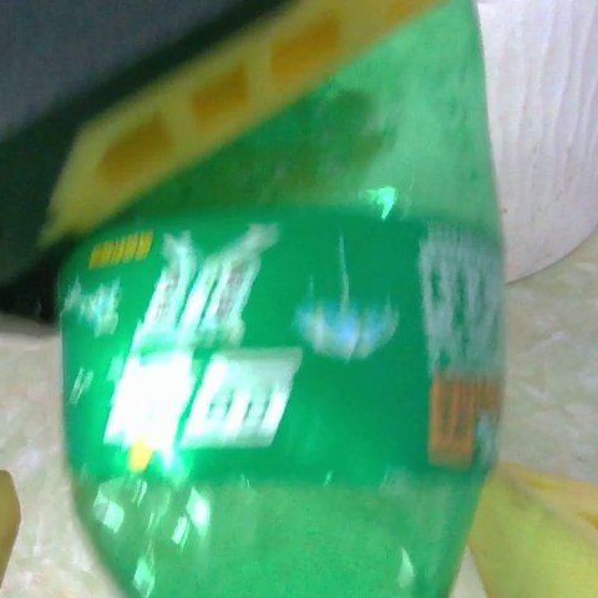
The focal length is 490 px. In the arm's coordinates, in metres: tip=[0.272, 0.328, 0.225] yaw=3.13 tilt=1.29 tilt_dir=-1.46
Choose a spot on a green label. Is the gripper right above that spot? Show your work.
Green label: pixel (303, 343)
Spot straight below the gripper: (236, 489)
Offset right in the picture ≈ 0.026 m
Offset up in the picture ≈ -0.010 m (measured parallel to the ground, though from here the point appears above the landing spot)
Picture right, in the arm's axes = (cos(yaw), sin(yaw)) = (cos(3.13), sin(3.13)) = (-1.000, 0.012)
Picture up, in the arm's axes = (-sin(yaw), cos(yaw)) = (-0.012, -1.000)
Move = offset right × picture right + offset up × picture up = 0.026 × (-1.000, 0.012) + (-0.010) × (-0.012, -1.000) = (-0.026, 0.010) m
New position = tip + move = (0.272, 0.328) + (-0.026, 0.010) = (0.246, 0.338) m
Length of the move = √((-0.026)² + 0.010²) = 0.028 m
Lined up (within 0.02 m)? 0.028 ≥ 0.02, so no
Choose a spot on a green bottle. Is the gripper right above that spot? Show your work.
Green bottle: pixel (283, 327)
Spot straight below the gripper: (236, 489)
Offset right in the picture ≈ 0.025 m
Offset up in the picture ≈ -0.008 m (measured parallel to the ground, though from here the point appears above the landing spot)
Picture right, in the arm's axes = (cos(yaw), sin(yaw)) = (cos(3.13), sin(3.13)) = (-1.000, 0.012)
Picture up, in the arm's axes = (-sin(yaw), cos(yaw)) = (-0.012, -1.000)
Move = offset right × picture right + offset up × picture up = 0.025 × (-1.000, 0.012) + (-0.008) × (-0.012, -1.000) = (-0.025, 0.008) m
New position = tip + move = (0.272, 0.328) + (-0.025, 0.008) = (0.247, 0.336) m
Length of the move = √((-0.025)² + 0.008²) = 0.026 m
Lined up (within 0.02 m)? 0.026 ≥ 0.02, so no
